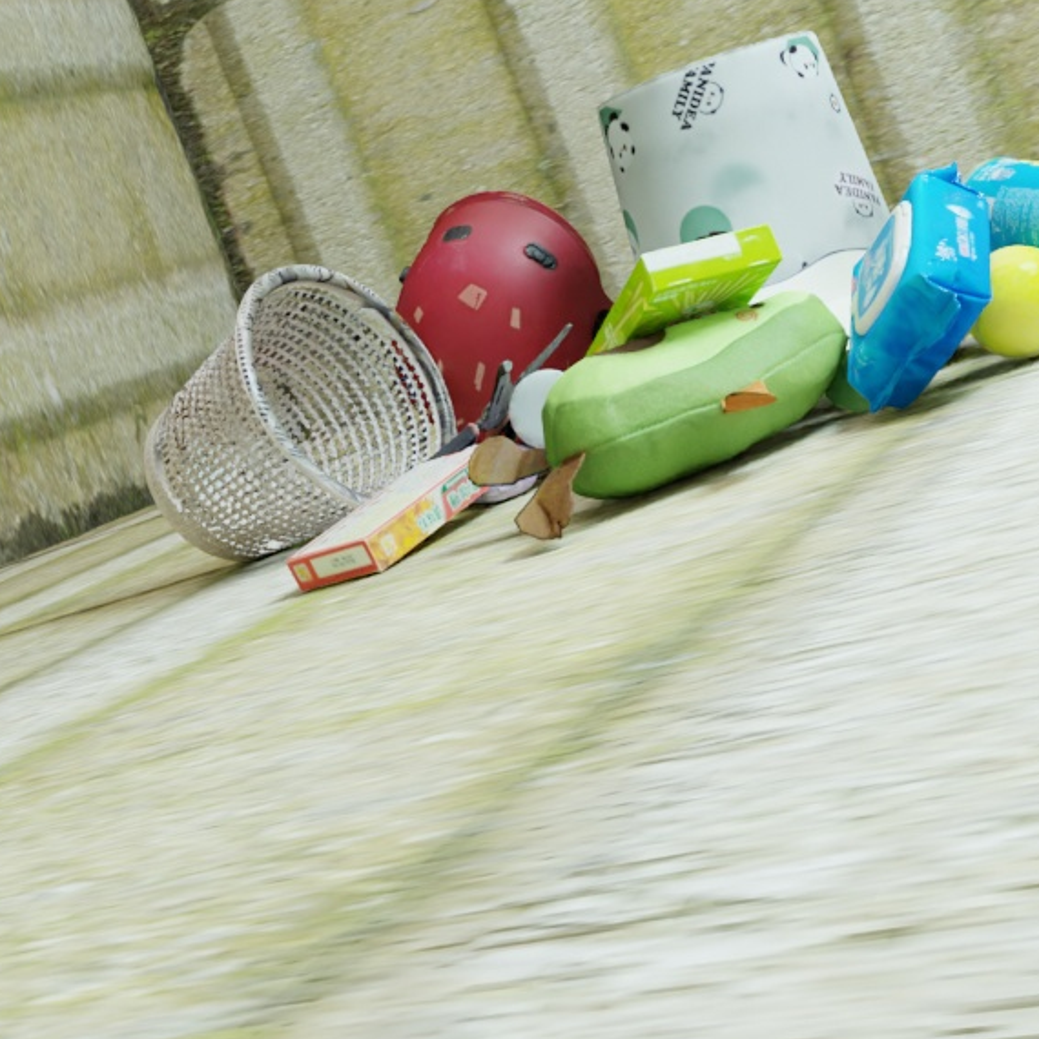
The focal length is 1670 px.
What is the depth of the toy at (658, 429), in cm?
98.0
